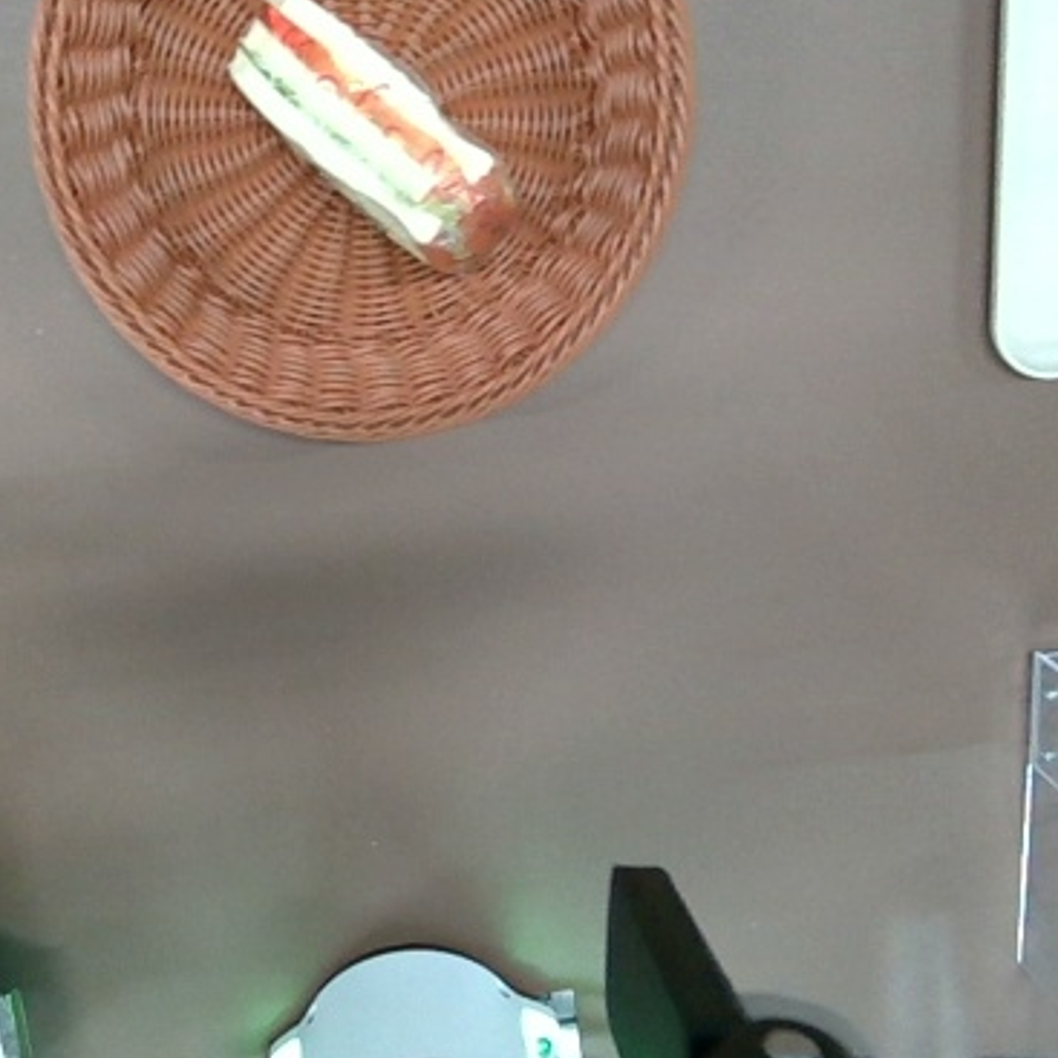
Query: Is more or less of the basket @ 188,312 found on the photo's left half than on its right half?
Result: More
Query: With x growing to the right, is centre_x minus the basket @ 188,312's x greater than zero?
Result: Yes
